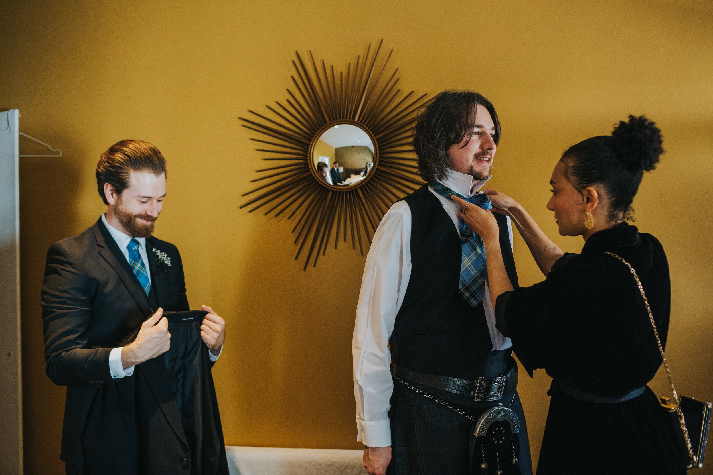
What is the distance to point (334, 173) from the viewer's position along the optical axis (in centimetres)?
195

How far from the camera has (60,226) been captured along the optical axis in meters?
2.13

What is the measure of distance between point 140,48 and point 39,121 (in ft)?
2.18

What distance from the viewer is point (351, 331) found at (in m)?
2.01

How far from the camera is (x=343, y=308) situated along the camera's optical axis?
2008 millimetres

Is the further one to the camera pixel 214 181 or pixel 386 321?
pixel 214 181

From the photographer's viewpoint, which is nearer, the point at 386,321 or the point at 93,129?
the point at 386,321

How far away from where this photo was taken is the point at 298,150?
79.0 inches

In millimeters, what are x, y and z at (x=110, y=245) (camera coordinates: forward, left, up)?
(1427, 859, -28)

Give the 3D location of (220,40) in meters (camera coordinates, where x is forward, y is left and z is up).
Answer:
(2.04, 0.68, 0.99)

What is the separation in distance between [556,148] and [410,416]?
1.40 m

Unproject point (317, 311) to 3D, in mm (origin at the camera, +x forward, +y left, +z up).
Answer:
(2016, 192, -364)

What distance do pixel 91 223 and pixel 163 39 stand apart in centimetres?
102

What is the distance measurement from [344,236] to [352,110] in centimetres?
61

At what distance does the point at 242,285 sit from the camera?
6.72 feet

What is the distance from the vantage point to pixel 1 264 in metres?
1.98

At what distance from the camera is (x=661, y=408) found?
116cm

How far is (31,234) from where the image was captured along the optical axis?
2156 mm

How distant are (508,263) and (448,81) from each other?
3.24ft

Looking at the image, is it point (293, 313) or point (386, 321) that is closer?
point (386, 321)

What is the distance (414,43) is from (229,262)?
1.41 m
